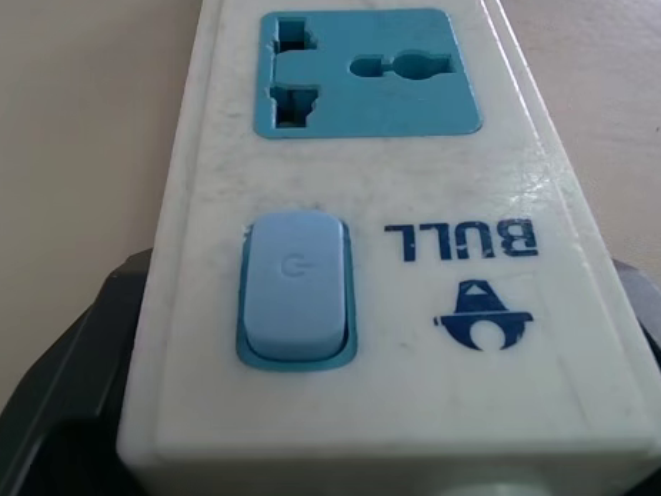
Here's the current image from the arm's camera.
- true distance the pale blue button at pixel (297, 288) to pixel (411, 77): 48 millimeters
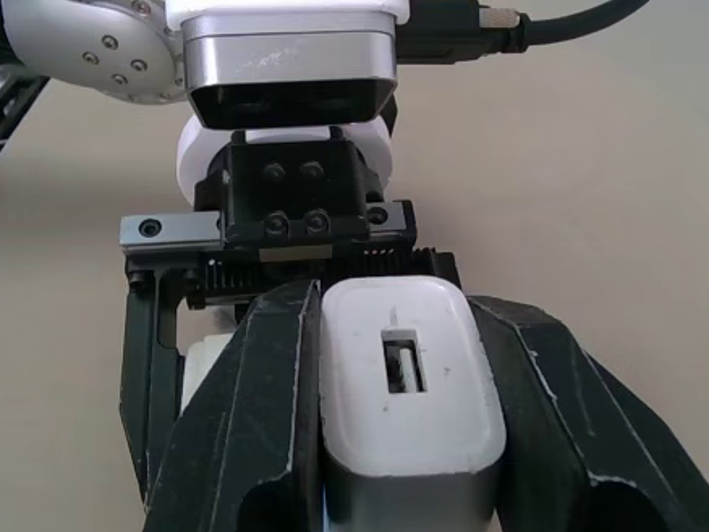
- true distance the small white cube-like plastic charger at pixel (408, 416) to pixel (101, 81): 201 millimeters
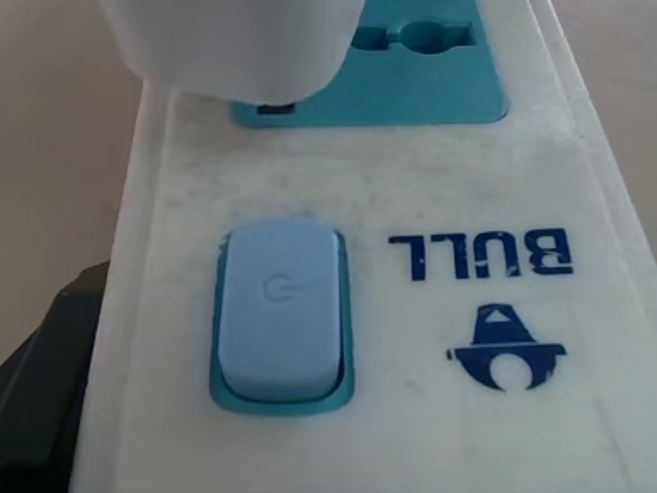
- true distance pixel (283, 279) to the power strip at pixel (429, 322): 14 millimeters
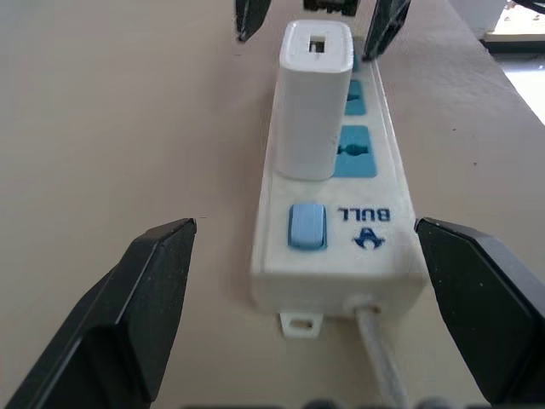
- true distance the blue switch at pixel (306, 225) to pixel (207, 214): 65 millimeters
